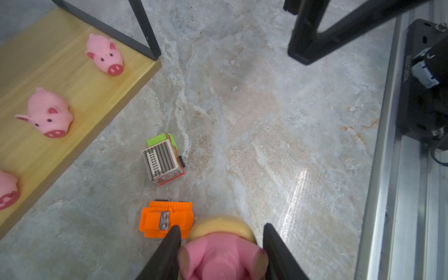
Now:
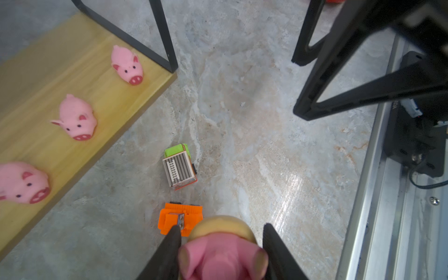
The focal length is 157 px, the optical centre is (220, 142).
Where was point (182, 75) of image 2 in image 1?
[167, 63]
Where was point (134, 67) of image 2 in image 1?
[111, 55]
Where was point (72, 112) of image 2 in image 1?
[41, 106]
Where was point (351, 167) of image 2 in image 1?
[361, 148]
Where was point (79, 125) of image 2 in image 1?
[49, 120]
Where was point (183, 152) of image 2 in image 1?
[165, 141]
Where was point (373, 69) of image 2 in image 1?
[376, 42]
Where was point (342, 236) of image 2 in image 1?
[357, 228]
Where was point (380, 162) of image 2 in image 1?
[394, 141]
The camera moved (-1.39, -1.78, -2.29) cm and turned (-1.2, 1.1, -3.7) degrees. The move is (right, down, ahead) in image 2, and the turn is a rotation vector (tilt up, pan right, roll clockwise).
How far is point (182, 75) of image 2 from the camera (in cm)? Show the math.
Match in image 1: (167, 63)
Lens distortion: small
Corrected for the turn = (167, 63) rotated by (1.2, -1.1, 3.7) degrees = (168, 55)
Shift in y = 55 − 75 = -20 px
Pixels from centre = 55 − 142 = -87 px
Depth = (focal length × move down − pixels from centre × move ahead) ÷ shift = (157 × (-1.78) − (-87) × (-2.29)) ÷ (-20) = (-279.46 − 199.23) ÷ (-20) = -478.69 ÷ (-20) = 23.9 cm
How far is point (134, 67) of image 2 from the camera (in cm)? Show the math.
Match in image 1: (111, 55)
Lens distortion: small, but non-square pixels can throw off triangulation
Depth by eye ≈ 20.3 cm
